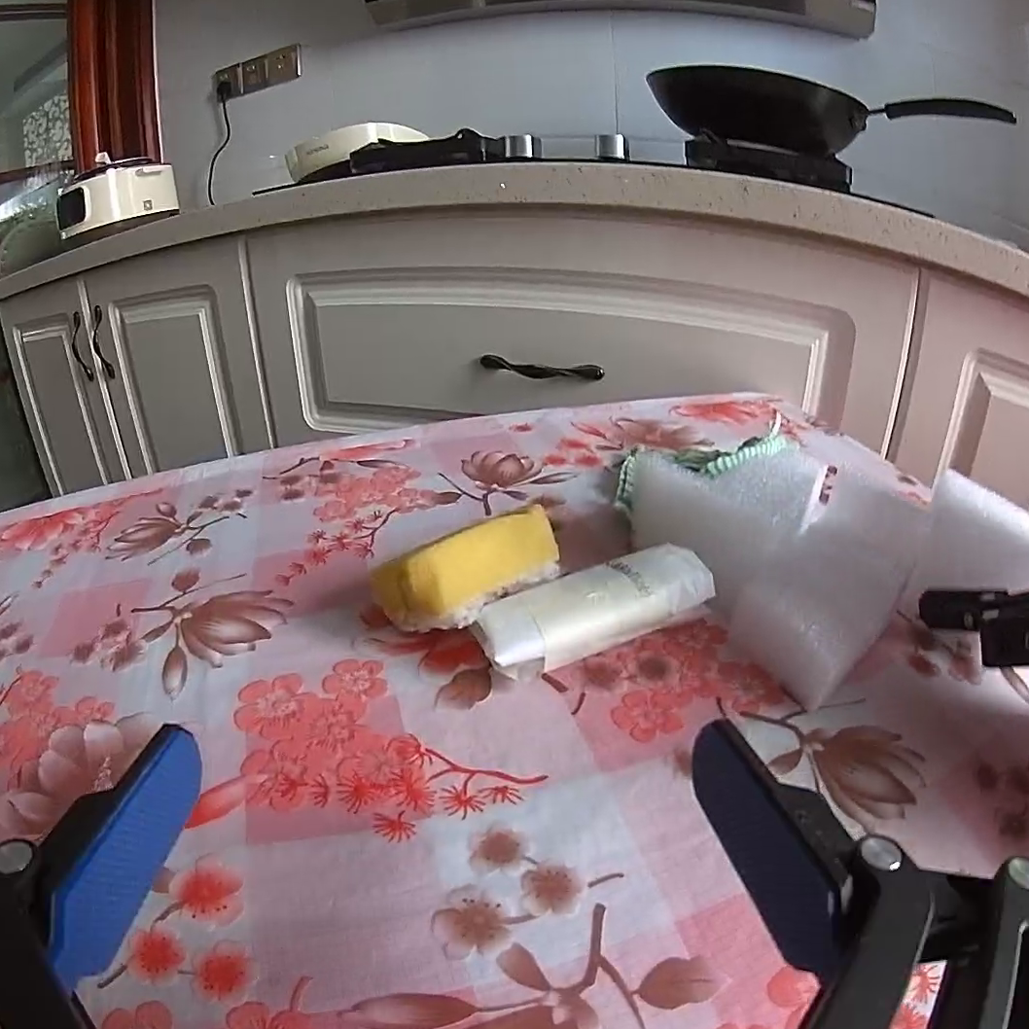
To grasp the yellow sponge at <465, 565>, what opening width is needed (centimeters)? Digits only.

2.8

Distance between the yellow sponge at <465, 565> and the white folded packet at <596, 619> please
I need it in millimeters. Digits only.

50

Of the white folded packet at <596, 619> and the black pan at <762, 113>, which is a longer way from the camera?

black pan

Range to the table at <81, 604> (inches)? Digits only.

10.5

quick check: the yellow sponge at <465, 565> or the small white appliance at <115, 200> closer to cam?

yellow sponge

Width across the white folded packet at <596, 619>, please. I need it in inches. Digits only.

1.2

